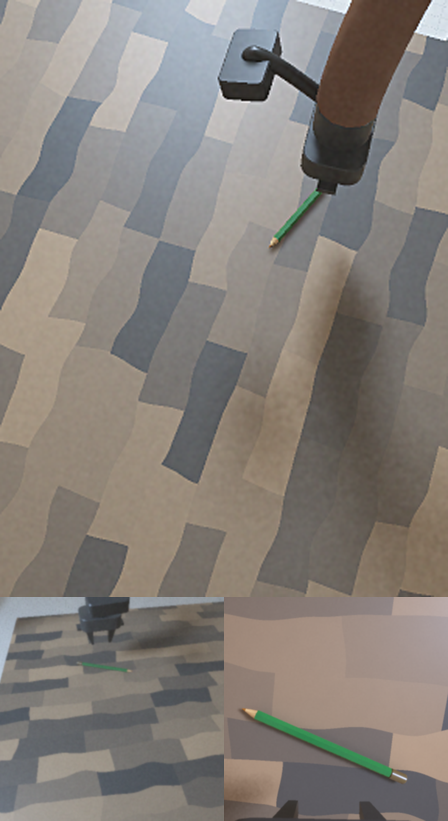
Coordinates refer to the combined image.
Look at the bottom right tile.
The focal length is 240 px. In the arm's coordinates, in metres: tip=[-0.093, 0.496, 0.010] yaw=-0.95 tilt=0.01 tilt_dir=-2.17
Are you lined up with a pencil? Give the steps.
Pencil: at (327, 746)
Spot straight below the gripper: (328, 756)
Gap right in the image: about 0.000 m
Gap up in the image: about 0.014 m
Image right, in the arm's axes = (cos(yaw), sin(yaw)) = (cos(-0.95), sin(-0.95)) = (0.582, -0.813)
Image up, in the arm's axes = (-sin(yaw), cos(yaw)) = (0.813, 0.582)
Move = gap right * image right + gap up * image up = 0.000 * (0.582, -0.813) + 0.014 * (0.813, 0.582) = (0.011, 0.008) m
New position = tip + move = (-0.093, 0.496) + (0.011, 0.008) = (-0.082, 0.504) m
Length of the move = sqrt(0.011^2 + 0.008^2) = 0.014 m
Lined up (within 0.02 m)? 0.014 < 0.02, so yes
